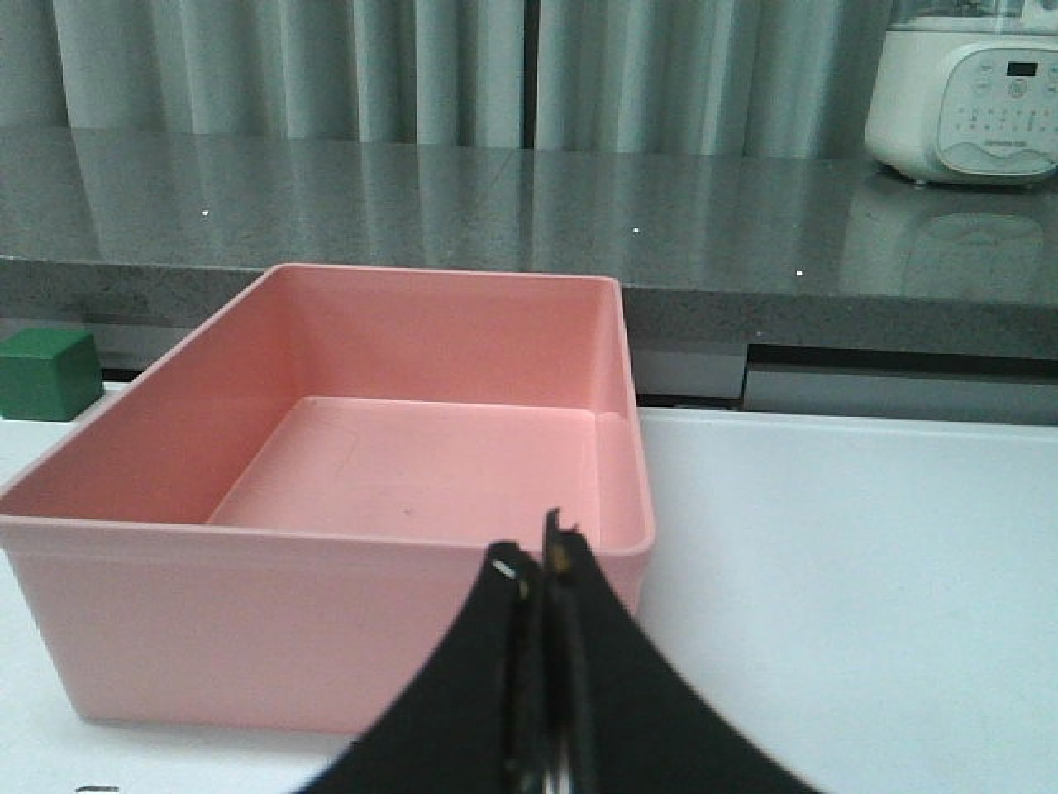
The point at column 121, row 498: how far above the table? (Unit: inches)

about 2.4 inches

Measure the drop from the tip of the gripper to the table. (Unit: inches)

about 7.5 inches

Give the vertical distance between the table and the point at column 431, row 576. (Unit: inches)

about 3.4 inches

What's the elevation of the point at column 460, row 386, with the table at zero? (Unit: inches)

about 0.7 inches

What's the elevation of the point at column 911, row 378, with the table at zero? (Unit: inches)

about 1.2 inches

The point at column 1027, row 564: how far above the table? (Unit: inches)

about 0.0 inches

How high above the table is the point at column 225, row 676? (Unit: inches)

about 1.3 inches

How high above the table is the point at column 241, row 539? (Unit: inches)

about 3.9 inches

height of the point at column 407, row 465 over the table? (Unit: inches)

about 0.0 inches

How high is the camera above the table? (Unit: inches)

about 10.5 inches

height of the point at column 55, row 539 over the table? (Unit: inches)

about 3.7 inches

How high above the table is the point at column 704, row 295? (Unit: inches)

about 3.5 inches

